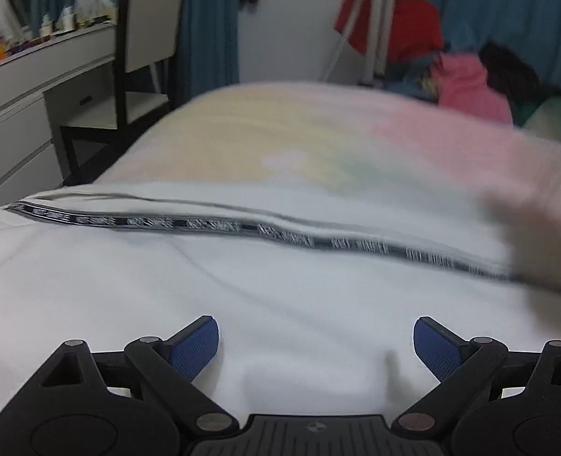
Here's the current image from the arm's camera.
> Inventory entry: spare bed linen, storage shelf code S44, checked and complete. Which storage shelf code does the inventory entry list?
The entry lists shelf code S44.
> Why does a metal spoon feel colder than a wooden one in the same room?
Metal conducts heat away from your hand faster than wood does, so it feels colder even at the same temperature.
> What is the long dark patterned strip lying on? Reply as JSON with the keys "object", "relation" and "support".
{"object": "dark patterned strip", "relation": "on", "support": "pale fabric"}
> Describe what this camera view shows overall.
A broad expanse of pale fabric with soft yellow and pink tints fills most of the view, crossed by a dark patterned strip. Black gripper parts with blue pads show along the bottom edge. A chair, white drawers and some colorful cloth are in the background.
> Are the camera and the point at (463,11) separated by more than 500 mm?
yes
> What's the z-distance of the point at (379,18) from the camera in mm? Reply in plain English.
The depth at the point at (379,18) is 943 mm.
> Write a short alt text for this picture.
A black gripper with blue pads faces a wide, pale cloth-covered surface in a room.
> How far does the point at (60,105) lie from the point of view of this shot in mm? Reply in plain English.
The estimated depth of the point at (60,105) from the camera is 1353 mm.
